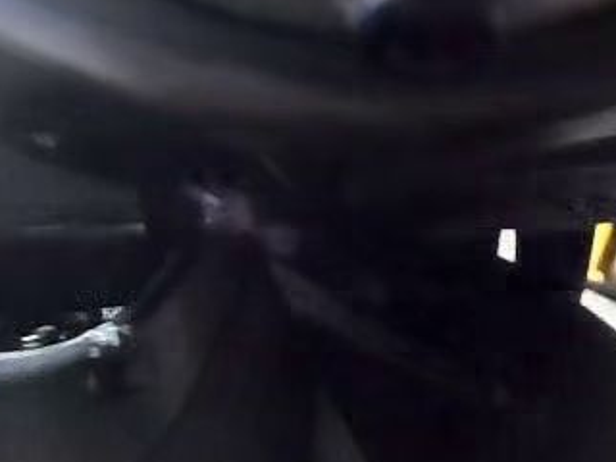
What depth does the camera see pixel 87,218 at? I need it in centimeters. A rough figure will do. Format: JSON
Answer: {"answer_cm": 7}
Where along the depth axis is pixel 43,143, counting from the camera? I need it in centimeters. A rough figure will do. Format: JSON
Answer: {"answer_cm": 7}
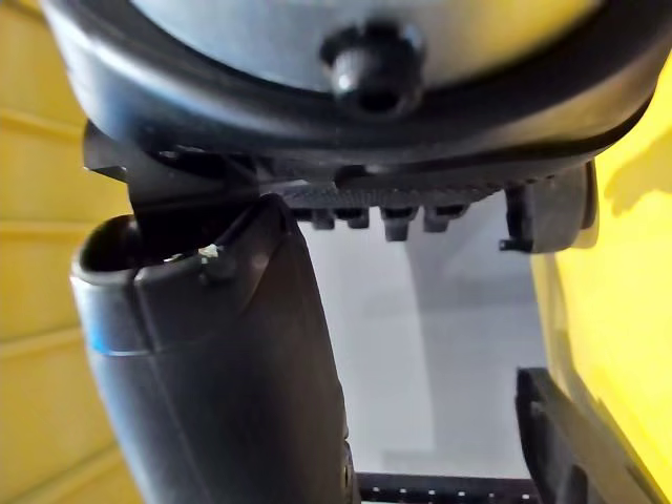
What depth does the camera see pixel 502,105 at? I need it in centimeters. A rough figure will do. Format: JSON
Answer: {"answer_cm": 5}
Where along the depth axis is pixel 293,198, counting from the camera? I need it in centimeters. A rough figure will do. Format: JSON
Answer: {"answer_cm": 9}
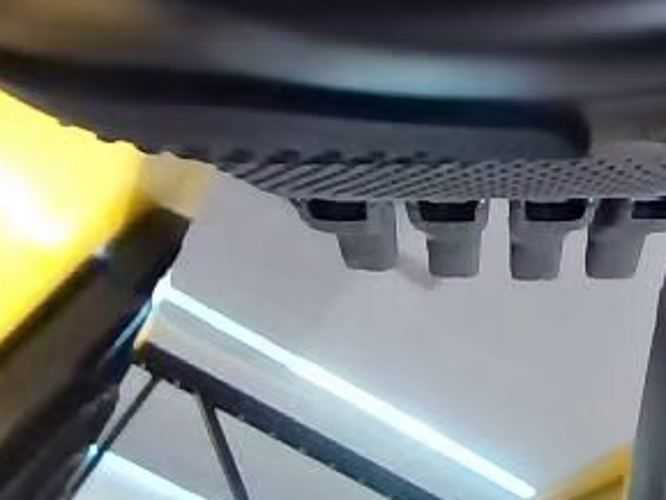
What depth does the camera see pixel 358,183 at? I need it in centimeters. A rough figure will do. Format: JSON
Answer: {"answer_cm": 9}
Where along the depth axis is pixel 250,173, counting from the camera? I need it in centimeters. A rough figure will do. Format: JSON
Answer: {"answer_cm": 9}
